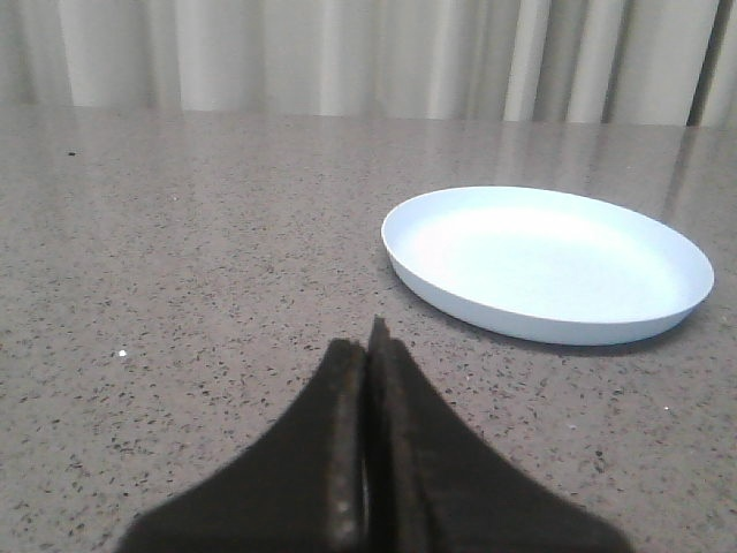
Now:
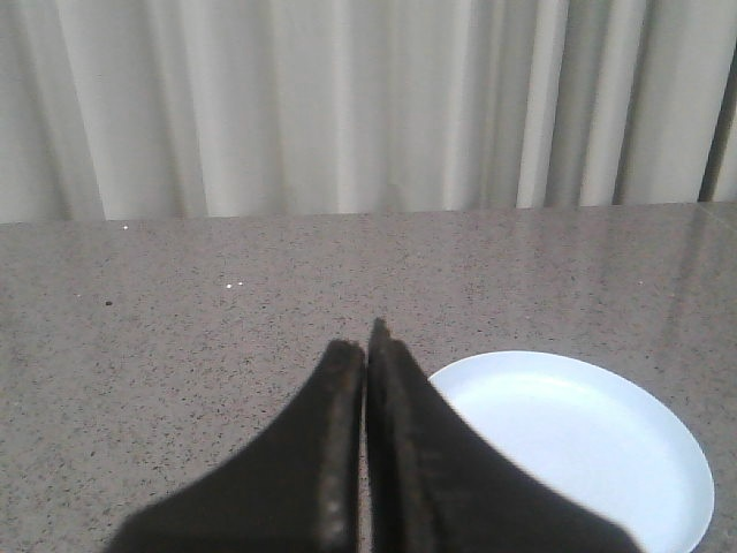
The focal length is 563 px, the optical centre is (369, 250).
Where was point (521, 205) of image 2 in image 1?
[508, 118]
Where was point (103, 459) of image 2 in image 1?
[49, 250]
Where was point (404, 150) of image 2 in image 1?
[393, 56]
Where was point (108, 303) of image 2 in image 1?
[69, 156]
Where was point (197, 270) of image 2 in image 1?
[168, 141]
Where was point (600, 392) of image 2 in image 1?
[592, 226]
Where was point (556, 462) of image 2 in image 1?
[545, 274]
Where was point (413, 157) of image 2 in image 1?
[402, 64]
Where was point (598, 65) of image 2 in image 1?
out of view
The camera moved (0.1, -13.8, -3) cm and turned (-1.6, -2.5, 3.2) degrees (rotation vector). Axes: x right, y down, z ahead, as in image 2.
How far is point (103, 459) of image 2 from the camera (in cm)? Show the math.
Match in image 1: (49, 250)
Lens distortion: small
Corrected for the turn = (49, 250) rotated by (1.6, 2.5, -3.2) degrees = (81, 251)
Parallax in y = 251 − 459 = -208 px
Pixels from centre = 251 − 250 = 1 px
Depth = (focal length × move down − pixels from centre × move ahead) / parallax = (563 × (-13.8) − 1 × (-3)) / (-208) = (-7769.4 − (-3)) / (-208) = -7766.4 / (-208) = 37.3 cm
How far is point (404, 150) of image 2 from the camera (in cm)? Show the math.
Match in image 1: (393, 56)
Lens distortion: small
Corrected for the turn = (393, 56) rotated by (1.6, 2.5, -3.2) degrees = (407, 36)
Parallax in y = 36 − 150 = -114 px
Pixels from centre = 36 − 250 = -214 px
Depth = (focal length × move down − pixels from centre × move ahead) / parallax = (563 × (-13.8) − (-214) × (-3)) / (-114) = (-7769.4 − 642) / (-114) = -8411.4 / (-114) = 73.8 cm
